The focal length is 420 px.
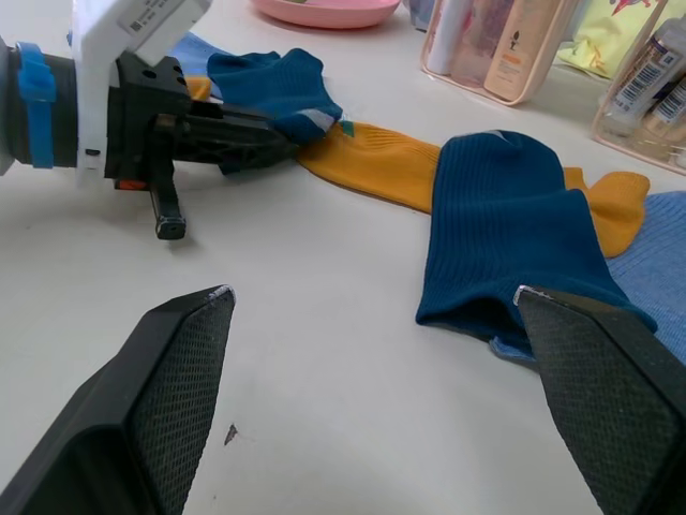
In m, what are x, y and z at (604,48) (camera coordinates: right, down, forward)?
(0.293, -0.232, 0.457)

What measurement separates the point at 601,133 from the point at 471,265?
0.23 metres

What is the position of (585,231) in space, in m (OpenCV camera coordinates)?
(0.124, -0.013, 0.209)

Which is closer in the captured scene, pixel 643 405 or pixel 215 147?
pixel 643 405

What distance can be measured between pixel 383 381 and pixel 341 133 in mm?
170

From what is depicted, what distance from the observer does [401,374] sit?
16.0 cm

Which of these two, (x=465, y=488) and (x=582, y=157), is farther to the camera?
(x=582, y=157)

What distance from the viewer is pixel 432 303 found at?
18.0 cm

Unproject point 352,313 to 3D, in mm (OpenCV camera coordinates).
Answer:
(5, 24, 179)

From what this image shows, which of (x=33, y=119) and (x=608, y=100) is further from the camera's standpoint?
(x=608, y=100)

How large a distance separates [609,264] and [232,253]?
0.627ft

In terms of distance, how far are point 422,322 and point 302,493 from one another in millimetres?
83

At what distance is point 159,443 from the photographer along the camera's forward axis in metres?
0.06

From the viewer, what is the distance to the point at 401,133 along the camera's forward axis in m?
0.29

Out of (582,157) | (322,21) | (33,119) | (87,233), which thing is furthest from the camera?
(322,21)

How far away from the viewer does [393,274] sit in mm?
200

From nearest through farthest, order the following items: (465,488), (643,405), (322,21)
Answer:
(643,405), (465,488), (322,21)

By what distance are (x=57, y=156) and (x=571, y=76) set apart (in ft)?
1.65

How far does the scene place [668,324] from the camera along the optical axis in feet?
0.61

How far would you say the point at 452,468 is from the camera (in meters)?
0.14

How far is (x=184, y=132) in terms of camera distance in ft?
0.66

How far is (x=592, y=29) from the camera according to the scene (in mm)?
464

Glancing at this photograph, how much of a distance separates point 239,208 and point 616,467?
191 millimetres
